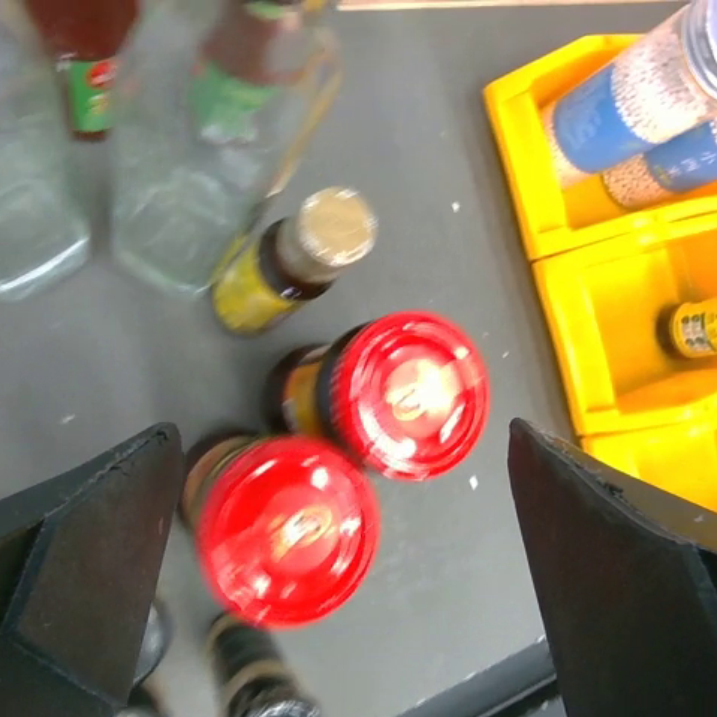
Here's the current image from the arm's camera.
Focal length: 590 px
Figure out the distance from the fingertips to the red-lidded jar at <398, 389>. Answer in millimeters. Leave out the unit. 78
